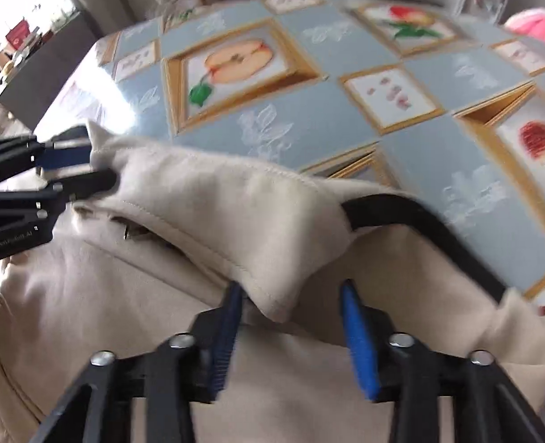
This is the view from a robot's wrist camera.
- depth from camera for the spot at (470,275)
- I'd say 0.112 m.
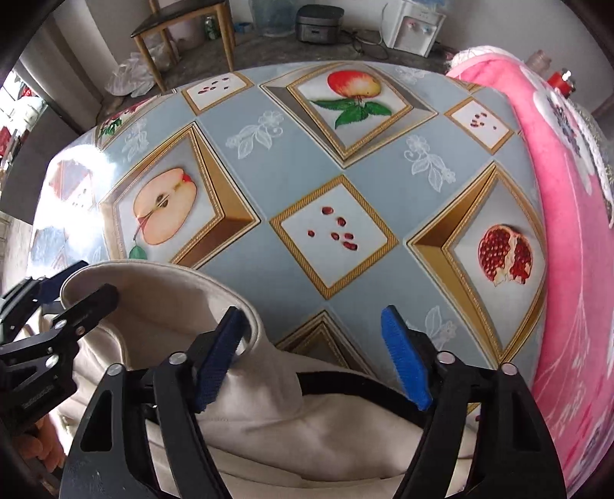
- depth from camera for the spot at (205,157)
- I'd say 0.161 m.
